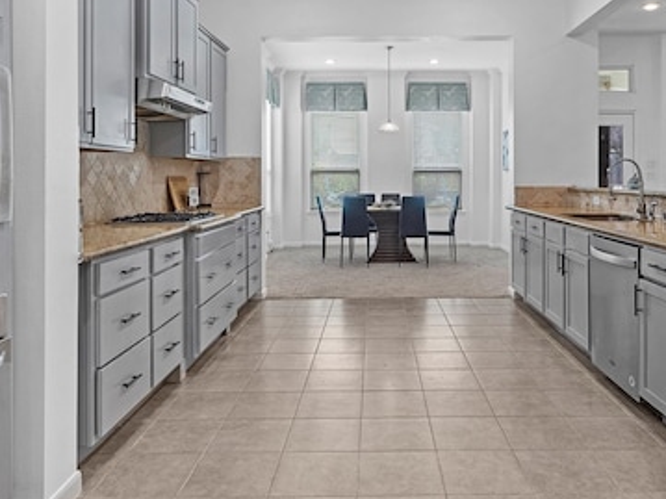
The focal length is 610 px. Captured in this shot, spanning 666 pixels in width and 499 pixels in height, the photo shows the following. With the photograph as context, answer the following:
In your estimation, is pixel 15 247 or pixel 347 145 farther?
pixel 347 145

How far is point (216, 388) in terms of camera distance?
11.6 feet

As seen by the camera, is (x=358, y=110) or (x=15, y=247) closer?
(x=15, y=247)

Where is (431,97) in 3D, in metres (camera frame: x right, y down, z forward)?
(1.56, -2.40, 9.38)

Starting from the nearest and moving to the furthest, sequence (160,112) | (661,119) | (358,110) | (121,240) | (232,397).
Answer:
(121,240) < (232,397) < (160,112) < (661,119) < (358,110)

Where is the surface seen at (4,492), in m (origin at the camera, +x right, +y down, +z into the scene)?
(-0.93, 0.68, 1.94)

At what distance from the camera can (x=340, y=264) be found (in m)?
7.83

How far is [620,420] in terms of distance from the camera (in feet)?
9.54

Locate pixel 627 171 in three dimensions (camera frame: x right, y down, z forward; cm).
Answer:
(374, -99, 743)

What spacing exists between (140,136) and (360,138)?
221 inches

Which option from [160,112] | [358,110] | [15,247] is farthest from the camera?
[358,110]

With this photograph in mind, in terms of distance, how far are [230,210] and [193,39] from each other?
1.57m

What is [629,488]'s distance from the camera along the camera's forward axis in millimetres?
2302

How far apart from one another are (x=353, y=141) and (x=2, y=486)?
8377 mm

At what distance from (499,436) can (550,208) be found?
10.8 ft

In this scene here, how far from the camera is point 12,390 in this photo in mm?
1960

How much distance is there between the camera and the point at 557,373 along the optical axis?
3595 millimetres

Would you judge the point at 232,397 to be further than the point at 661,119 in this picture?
No

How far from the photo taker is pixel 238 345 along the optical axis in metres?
4.35

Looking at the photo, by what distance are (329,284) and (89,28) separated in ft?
13.2

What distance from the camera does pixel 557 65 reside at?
5532mm

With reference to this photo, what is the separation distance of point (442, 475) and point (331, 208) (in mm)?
7610

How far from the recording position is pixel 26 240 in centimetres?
210
